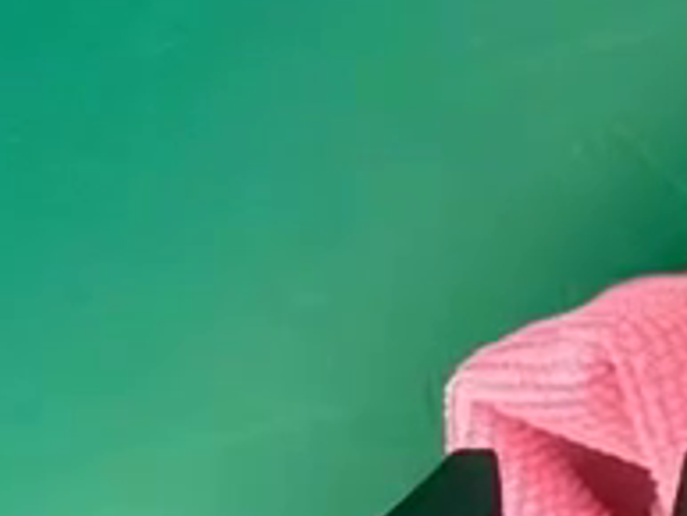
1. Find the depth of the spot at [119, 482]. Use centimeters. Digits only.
19.8
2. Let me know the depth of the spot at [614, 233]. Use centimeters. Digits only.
16.8
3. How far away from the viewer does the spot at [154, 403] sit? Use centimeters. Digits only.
19.4
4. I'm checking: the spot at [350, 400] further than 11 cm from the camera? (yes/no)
Yes
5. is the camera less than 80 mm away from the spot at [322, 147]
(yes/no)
No
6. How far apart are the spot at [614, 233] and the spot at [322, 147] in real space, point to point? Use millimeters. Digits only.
47
